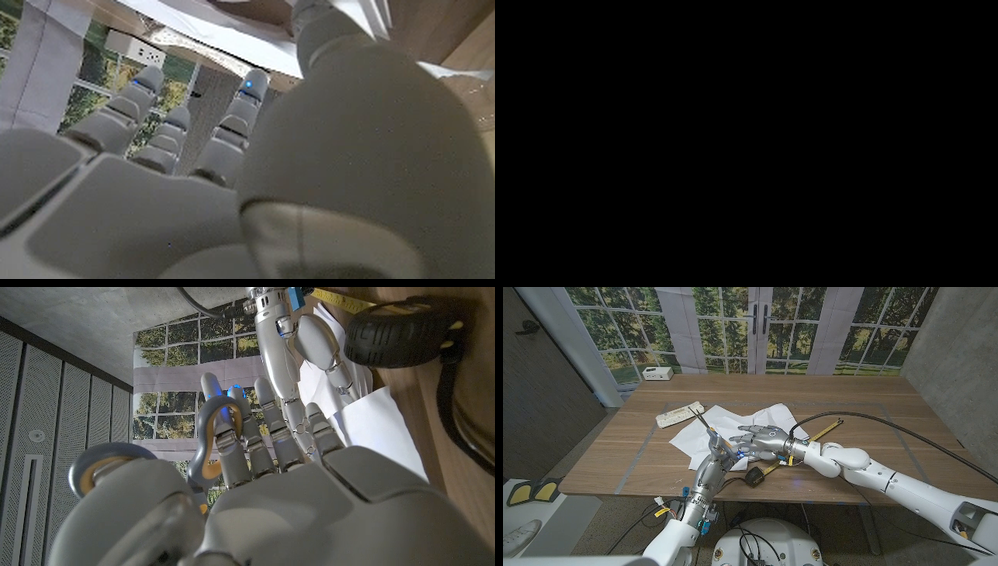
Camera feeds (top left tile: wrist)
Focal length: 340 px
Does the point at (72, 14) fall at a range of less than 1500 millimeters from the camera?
Yes.
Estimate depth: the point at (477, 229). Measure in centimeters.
About 5.0 centimeters.
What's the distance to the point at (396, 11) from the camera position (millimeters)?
Depth: 172 millimeters.
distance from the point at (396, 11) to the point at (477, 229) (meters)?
roughly 0.149 meters
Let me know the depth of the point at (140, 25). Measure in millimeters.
It's about 570 millimeters away.
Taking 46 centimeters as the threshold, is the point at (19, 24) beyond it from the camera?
Yes.
